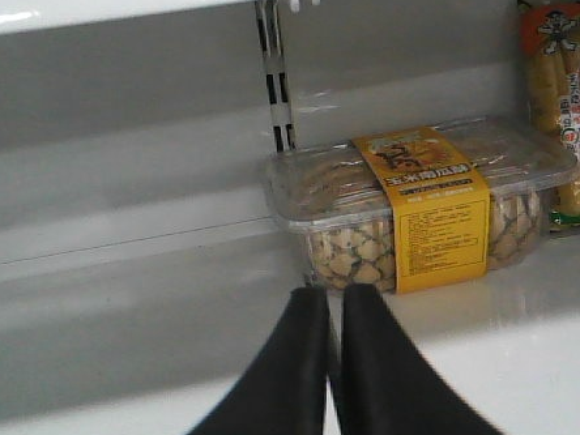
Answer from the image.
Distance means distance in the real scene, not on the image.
The spot at (503, 252) lies at a distance from the spot at (481, 380) of about 0.124 m.
Judging by eye, the spot at (503, 252) is 0.500 m from the camera.
The distance between the lens and the spot at (286, 45) is 0.562 m.
From the lens, the spot at (517, 84) is about 0.593 m away.
From the spot at (544, 88) to the spot at (517, 84) it is 0.046 m.
